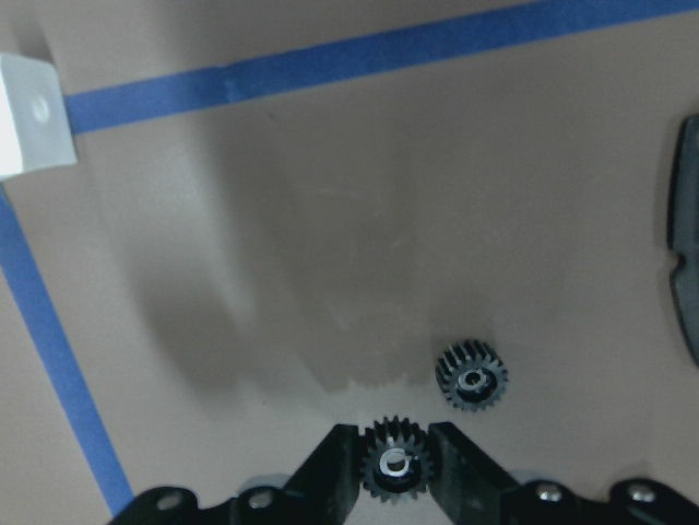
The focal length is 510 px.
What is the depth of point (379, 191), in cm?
15.0
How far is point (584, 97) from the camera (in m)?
0.147
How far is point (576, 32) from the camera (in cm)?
14.1
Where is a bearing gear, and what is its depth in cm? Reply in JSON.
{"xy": [472, 374], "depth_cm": 16.6}
